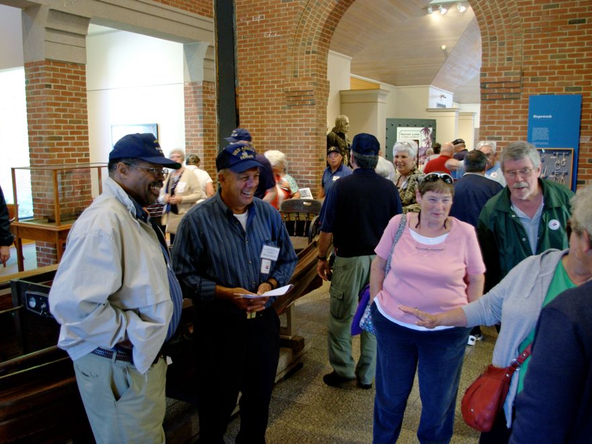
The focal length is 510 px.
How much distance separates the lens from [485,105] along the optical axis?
7.24m

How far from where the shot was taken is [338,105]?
12.3 m

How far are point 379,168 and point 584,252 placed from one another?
3297mm

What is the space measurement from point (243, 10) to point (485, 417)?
882cm

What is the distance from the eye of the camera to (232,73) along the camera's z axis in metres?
2.57

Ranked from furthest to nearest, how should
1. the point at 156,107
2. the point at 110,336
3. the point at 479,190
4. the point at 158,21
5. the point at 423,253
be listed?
1. the point at 156,107
2. the point at 158,21
3. the point at 479,190
4. the point at 423,253
5. the point at 110,336

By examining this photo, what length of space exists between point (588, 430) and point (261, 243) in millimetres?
1610

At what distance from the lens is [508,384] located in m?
1.66

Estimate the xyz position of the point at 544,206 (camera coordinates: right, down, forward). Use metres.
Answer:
(1.33, -0.08, 2.74)

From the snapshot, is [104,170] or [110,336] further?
[104,170]

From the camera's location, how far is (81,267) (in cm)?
173

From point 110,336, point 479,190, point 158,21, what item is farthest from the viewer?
point 158,21

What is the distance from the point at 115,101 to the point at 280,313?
905 cm

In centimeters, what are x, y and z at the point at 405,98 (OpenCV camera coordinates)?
(338, -383, 1579)

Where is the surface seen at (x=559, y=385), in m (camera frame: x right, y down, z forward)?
(0.62, 0.38, 1.20)

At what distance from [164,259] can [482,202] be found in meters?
2.92

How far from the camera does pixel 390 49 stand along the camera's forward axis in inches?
565

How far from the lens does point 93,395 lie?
191 centimetres

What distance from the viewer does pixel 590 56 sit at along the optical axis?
22.0 ft

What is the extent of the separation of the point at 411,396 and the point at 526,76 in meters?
5.27

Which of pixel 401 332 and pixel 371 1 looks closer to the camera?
pixel 401 332

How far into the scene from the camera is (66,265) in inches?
68.4

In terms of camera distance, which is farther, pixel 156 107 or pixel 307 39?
pixel 156 107
